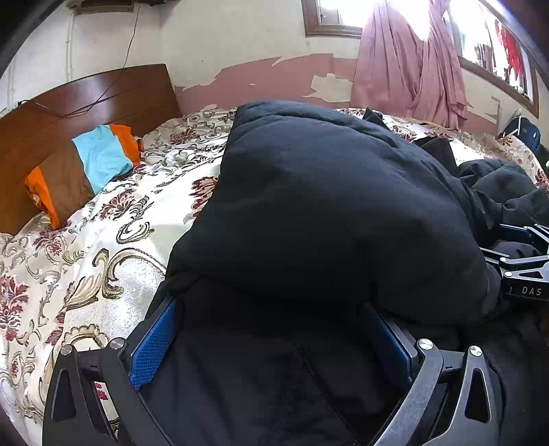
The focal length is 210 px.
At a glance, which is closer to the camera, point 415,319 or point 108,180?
point 415,319

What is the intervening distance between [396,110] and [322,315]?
1187 millimetres

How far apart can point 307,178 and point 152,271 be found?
0.10m

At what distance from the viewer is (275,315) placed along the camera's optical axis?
0.10 meters

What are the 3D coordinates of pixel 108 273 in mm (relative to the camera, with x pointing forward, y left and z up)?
(114, 113, -24)

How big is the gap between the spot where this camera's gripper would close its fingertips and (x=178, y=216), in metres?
0.09

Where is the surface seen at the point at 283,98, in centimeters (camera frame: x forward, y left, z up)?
(100.8, -7.2, 79.2)

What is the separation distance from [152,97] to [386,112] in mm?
1299

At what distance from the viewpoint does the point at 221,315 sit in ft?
0.33

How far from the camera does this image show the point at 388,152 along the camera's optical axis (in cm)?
10.9

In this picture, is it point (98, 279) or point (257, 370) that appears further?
point (98, 279)

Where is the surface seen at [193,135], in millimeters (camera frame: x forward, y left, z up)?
(872, 367, 492)

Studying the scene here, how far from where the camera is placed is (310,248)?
0.09m

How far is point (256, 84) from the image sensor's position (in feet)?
3.22

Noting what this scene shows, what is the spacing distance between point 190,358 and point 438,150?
431mm

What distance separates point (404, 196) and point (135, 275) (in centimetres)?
15.7

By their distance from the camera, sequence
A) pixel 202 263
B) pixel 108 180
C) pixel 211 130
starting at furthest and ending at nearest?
pixel 211 130
pixel 108 180
pixel 202 263

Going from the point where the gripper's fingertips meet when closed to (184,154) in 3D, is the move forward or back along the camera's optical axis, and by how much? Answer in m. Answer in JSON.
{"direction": "forward", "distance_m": 0.445}

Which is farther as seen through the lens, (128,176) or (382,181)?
(128,176)

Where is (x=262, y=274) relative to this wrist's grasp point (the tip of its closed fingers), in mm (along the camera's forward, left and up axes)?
(-35, 3, 19)

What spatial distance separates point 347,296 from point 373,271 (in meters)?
0.02

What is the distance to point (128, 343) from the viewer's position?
6.2 centimetres

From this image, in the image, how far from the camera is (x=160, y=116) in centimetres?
97.2

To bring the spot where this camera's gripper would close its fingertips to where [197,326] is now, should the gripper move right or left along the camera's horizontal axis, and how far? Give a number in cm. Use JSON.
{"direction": "left", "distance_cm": 3.7}

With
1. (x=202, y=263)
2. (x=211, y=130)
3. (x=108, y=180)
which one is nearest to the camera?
(x=202, y=263)

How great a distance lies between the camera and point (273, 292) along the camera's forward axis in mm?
98

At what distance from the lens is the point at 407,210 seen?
8.1cm
